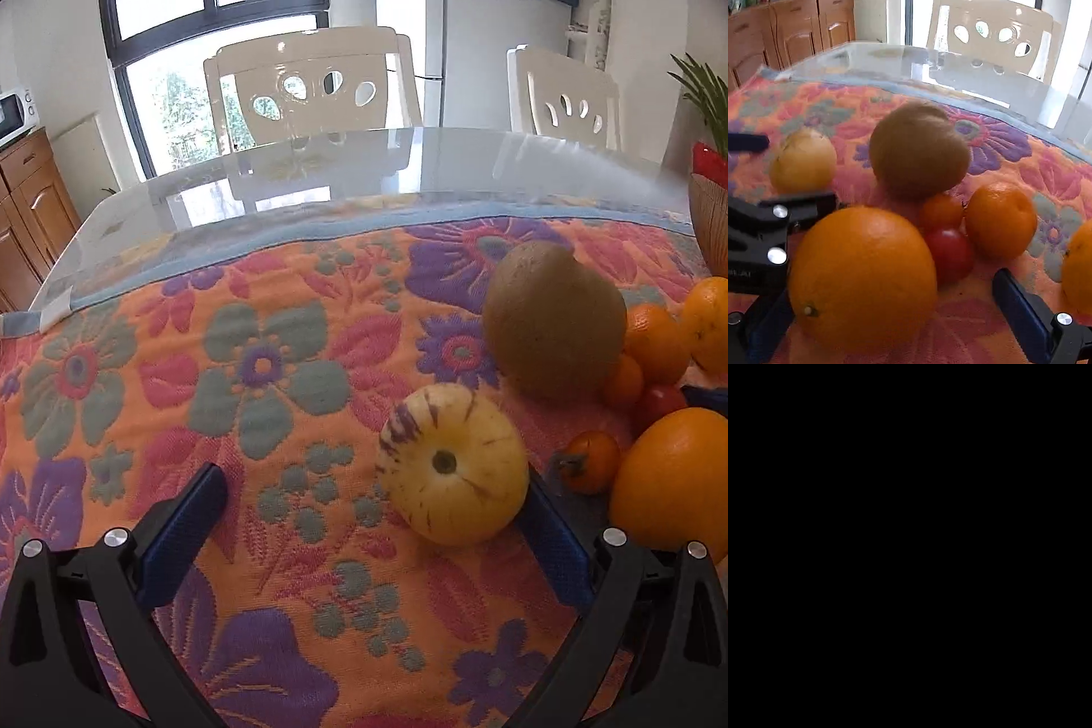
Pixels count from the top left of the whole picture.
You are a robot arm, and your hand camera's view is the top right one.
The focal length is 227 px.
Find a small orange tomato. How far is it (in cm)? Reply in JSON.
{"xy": [941, 212], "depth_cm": 11.6}
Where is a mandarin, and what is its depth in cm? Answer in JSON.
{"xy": [1002, 221], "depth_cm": 10.1}
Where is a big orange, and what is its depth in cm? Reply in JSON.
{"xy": [863, 279], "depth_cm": 6.4}
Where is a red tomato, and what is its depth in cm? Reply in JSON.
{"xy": [950, 254], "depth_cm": 9.7}
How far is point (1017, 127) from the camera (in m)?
0.194
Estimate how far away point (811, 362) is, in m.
0.084
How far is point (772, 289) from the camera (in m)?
0.072
